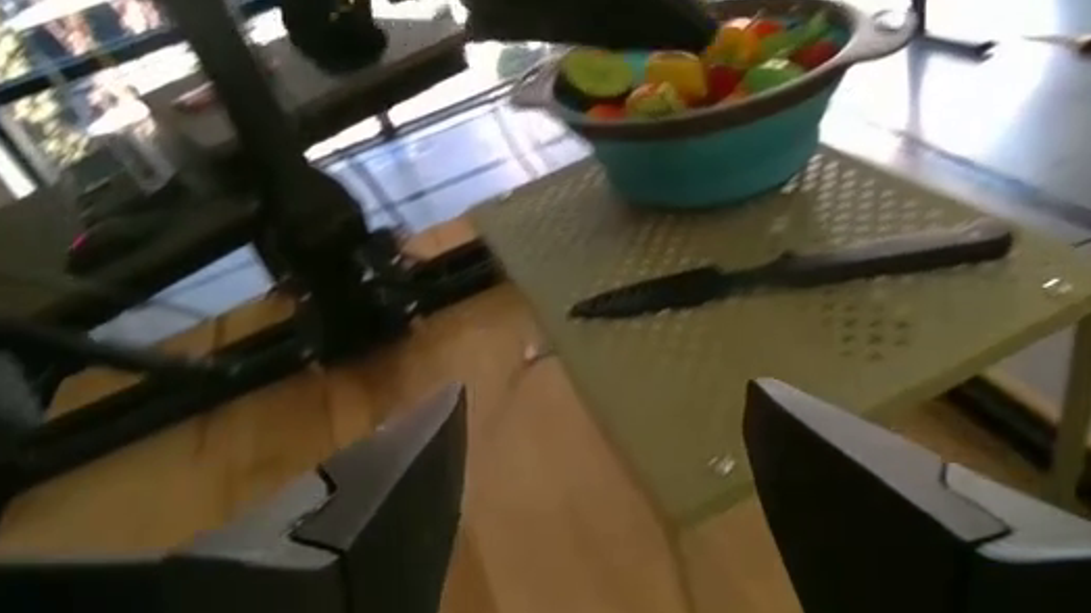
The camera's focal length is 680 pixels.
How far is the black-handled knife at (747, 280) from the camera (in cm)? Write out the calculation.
Physical size ~ 21.5 cm
Endpoints: (569, 310), (1012, 236)
Size in pixels = sqrt((1012 - 569)**2 + (310 - 236)**2) = 449 px
Depth = focal length * physical size / size in pixels = 680 * 21.5 / 449 = 32.6 cm
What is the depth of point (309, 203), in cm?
59.7
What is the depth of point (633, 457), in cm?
28.2
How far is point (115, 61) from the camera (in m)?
3.190
